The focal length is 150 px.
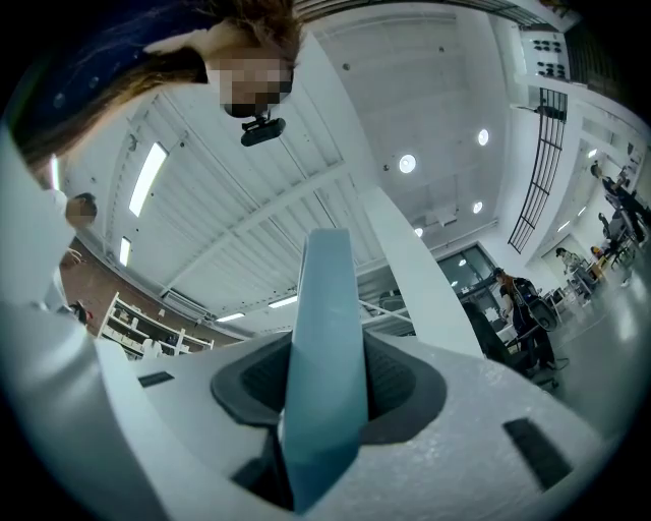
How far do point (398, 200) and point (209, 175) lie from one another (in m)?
5.499

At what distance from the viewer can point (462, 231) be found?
18.803 feet

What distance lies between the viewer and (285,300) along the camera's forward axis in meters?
3.030

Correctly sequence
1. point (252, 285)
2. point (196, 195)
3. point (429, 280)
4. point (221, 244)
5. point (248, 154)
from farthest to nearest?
1. point (252, 285)
2. point (221, 244)
3. point (196, 195)
4. point (248, 154)
5. point (429, 280)

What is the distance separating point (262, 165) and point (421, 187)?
534.8 centimetres

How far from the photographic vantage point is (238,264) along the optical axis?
270.1cm

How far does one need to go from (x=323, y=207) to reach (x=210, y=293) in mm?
3796

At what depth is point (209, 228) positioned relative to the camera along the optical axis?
2.062 m

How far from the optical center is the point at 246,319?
182.19 inches

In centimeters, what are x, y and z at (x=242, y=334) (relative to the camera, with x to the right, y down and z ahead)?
(-330.5, 303.1, 513.0)

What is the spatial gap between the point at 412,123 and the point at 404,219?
4532 mm

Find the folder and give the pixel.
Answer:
[326, 356]

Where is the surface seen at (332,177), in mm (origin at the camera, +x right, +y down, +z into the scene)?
(45, -850, 1555)

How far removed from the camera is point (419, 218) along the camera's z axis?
5.633m

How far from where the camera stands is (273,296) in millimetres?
3649

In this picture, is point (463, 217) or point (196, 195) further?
point (463, 217)

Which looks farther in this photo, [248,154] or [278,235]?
[278,235]

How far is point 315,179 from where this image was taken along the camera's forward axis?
61.65 inches
